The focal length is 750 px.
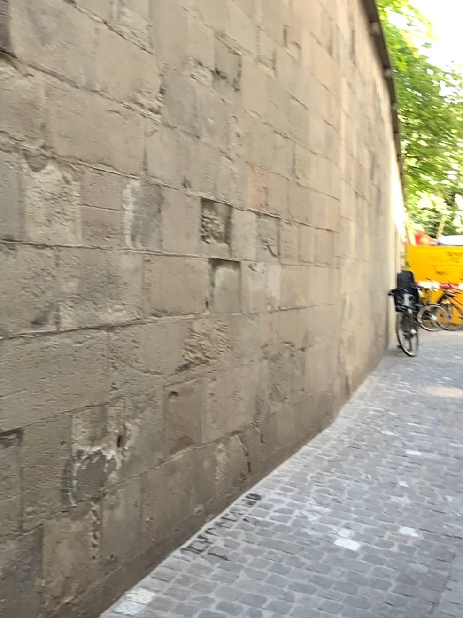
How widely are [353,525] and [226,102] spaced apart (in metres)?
2.36

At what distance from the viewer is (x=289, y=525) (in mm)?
3857

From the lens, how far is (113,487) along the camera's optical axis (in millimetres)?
2990

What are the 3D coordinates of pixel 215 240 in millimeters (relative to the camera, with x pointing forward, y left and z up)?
(3984, 83, 365)

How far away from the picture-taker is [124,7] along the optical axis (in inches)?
118

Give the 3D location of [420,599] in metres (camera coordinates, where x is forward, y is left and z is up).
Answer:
(3.15, -0.77, -1.19)

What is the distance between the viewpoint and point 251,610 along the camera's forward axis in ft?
9.70

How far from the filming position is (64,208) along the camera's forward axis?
261 cm

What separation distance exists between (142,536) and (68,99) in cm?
185

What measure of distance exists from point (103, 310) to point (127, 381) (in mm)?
359

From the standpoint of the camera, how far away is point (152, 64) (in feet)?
10.6

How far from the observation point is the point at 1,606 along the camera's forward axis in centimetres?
233

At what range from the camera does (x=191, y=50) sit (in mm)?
3648

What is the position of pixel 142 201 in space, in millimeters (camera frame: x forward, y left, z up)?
(3162, 380, 456)

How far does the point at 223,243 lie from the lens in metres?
4.08

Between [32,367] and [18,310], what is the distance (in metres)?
0.20

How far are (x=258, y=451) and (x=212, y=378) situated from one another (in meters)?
0.92
